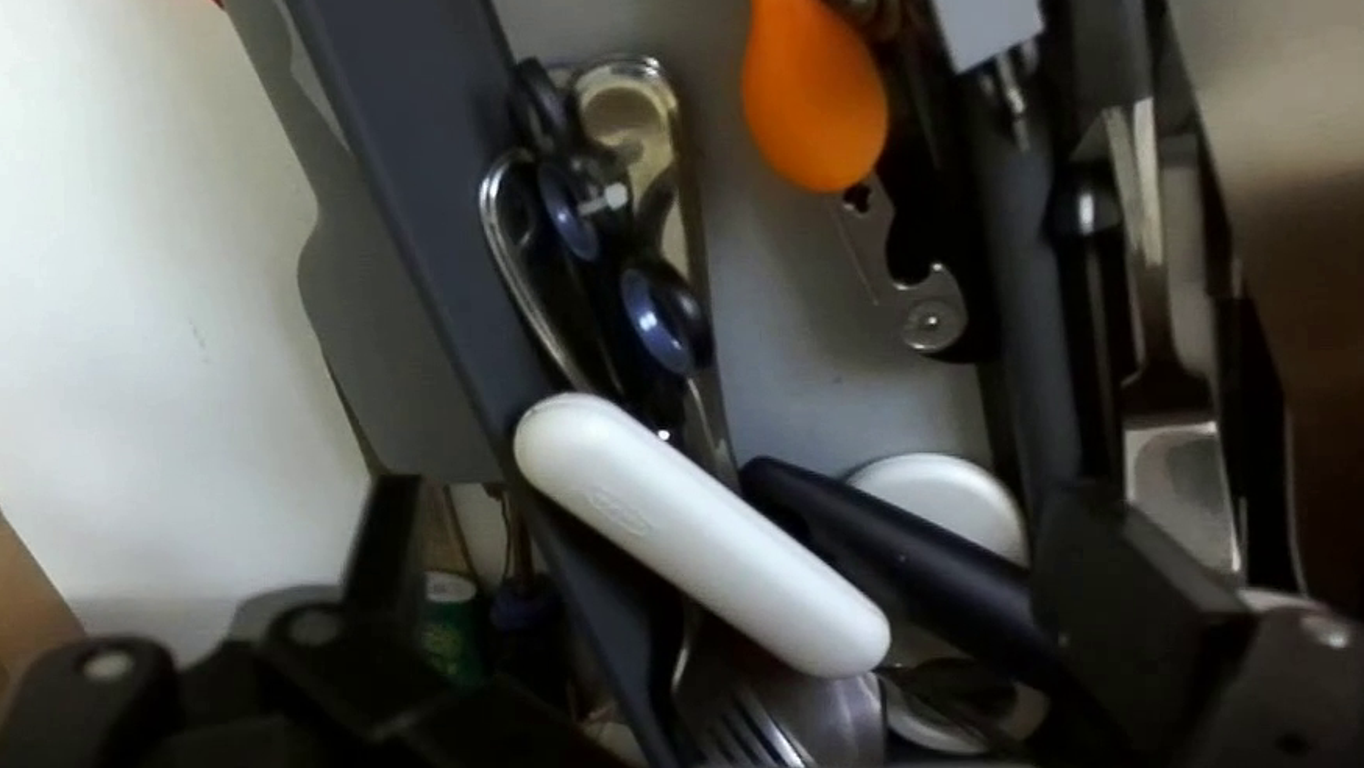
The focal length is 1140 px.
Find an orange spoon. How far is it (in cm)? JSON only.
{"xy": [816, 108], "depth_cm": 20.6}
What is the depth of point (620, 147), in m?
0.238
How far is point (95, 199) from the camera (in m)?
0.323
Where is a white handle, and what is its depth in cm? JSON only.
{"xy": [595, 462], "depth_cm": 25.1}
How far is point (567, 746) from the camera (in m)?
0.090
